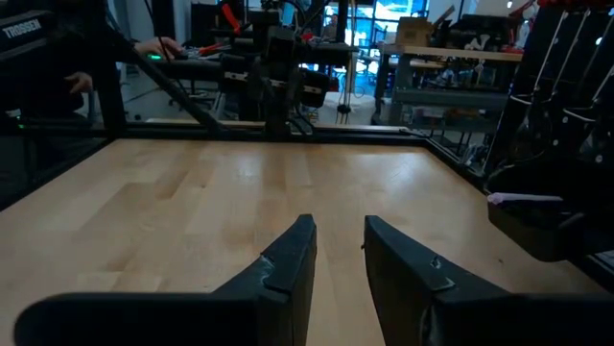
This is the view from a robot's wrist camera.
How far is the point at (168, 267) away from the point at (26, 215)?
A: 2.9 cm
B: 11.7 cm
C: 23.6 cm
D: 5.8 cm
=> C
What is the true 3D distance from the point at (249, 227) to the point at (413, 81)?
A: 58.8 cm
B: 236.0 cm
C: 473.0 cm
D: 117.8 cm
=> B
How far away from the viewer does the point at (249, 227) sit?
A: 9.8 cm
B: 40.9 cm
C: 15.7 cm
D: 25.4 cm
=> B
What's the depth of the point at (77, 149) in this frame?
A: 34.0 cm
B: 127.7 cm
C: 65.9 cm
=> C
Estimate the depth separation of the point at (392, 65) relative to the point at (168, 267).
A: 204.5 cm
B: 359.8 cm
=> A
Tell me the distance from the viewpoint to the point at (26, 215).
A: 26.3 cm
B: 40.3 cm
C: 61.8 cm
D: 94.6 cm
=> B
